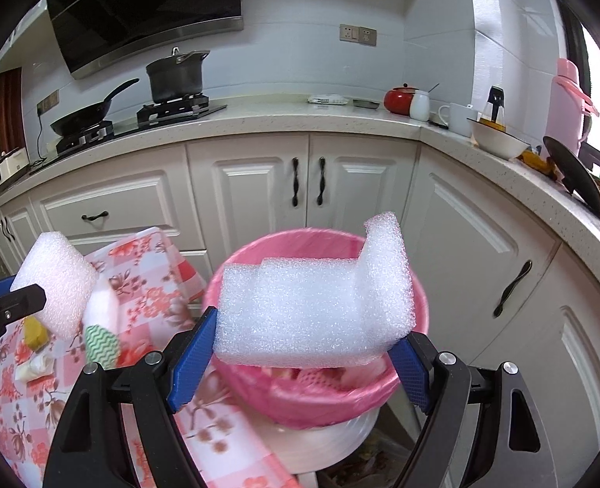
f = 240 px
- sensor-to-spot at <373, 82> distance: 91.0 cm
- the spot at <403, 189> range from camera: 62.5 cm
- the spot at <178, 388> distance to camera: 6.1 cm
- the spot at <208, 444> depth: 15.9 cm
- the spot at <225, 431> to the spot at <208, 444> dist: 2.4 cm
- the spot at <282, 409> camera range: 16.4 cm
- distance from the spot at <282, 409> to the spot at <178, 388>: 13.9 cm
